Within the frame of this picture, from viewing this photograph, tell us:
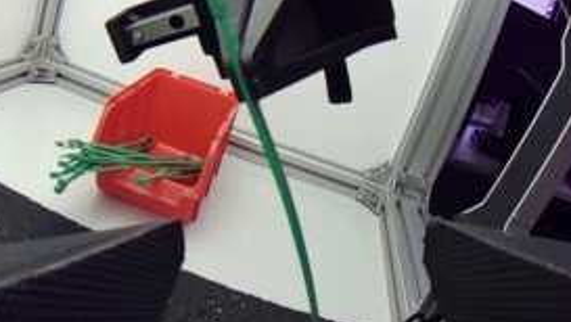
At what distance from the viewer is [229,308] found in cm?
46.1

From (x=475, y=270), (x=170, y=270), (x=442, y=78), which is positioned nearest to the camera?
(x=475, y=270)

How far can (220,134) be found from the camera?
56.9 centimetres

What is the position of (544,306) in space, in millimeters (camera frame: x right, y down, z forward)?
(40, 24, 64)

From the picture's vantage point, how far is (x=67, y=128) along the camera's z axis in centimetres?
69.0

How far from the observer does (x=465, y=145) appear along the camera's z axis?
4.703 ft

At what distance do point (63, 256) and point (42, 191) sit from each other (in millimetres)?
531

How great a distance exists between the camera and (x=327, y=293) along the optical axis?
550mm

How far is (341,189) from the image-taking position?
820mm

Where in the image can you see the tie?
[289,208]

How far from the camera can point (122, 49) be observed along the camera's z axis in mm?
190

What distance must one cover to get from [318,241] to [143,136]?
30.5 cm

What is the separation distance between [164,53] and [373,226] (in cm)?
46.9

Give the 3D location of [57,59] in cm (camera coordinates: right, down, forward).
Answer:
(-43.4, -18.1, 81.1)

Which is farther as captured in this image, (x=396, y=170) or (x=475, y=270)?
(x=396, y=170)

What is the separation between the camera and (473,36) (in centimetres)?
70.2

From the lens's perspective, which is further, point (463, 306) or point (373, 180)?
point (373, 180)

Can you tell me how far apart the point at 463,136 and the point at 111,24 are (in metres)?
1.512
